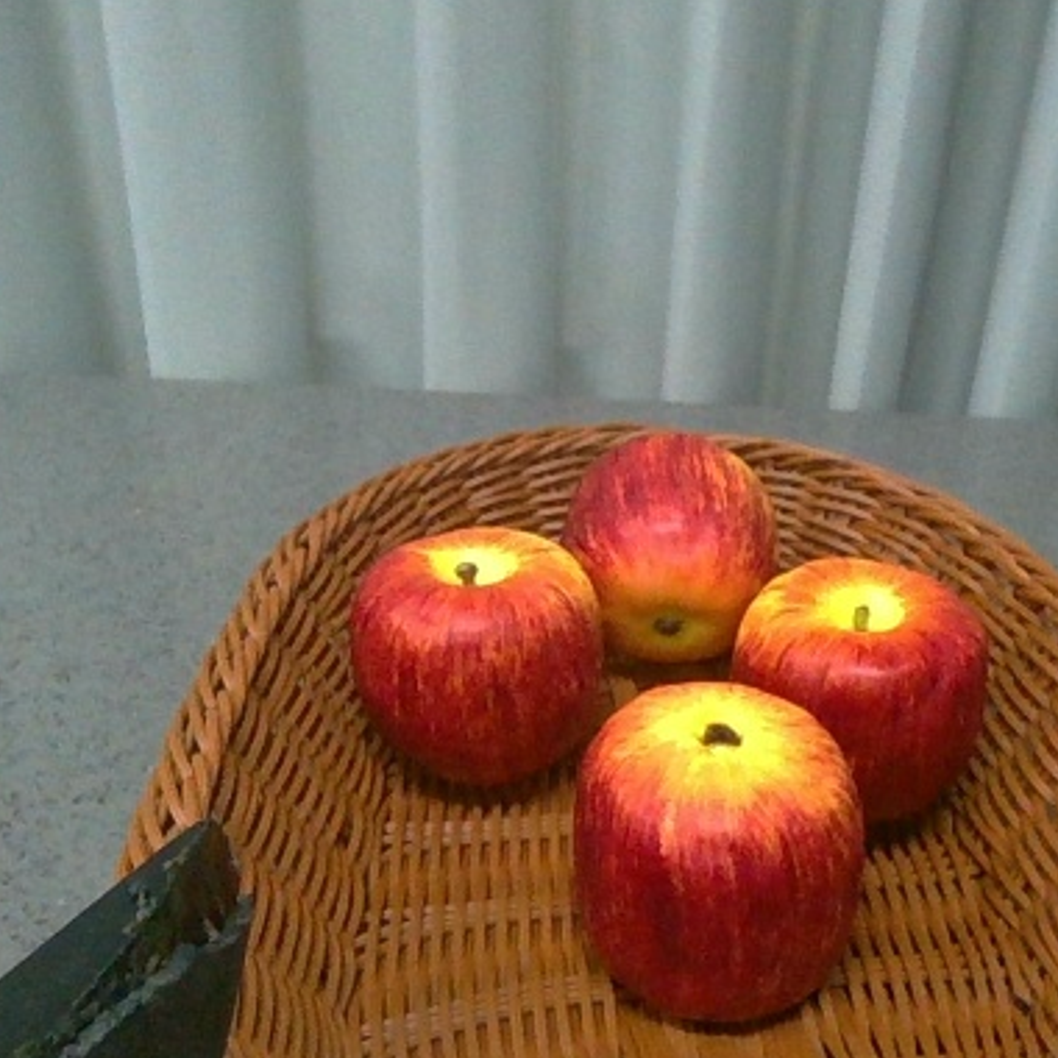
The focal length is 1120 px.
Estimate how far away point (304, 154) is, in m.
0.639
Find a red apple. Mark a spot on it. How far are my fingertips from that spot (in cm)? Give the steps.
Where the fingertips would meet: pixel (679, 838), depth ≈ 10.2 cm
Red apple: pixel (870, 644), depth ≈ 28.2 cm
Forward = object depth - fingertip depth = 28.2 - 10.2 = 18.0 cm
Right of the fingertips ≈ 6.4 cm
Down from the fingertips ≈ -1.1 cm
Straight-line distance = sqrt(forward^2 + right^2 + down^2) = sqrt(18.0^2 + 6.4^2 + (-1.1)^2) = 19.1 cm
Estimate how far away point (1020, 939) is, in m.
0.274
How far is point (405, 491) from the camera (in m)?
0.384
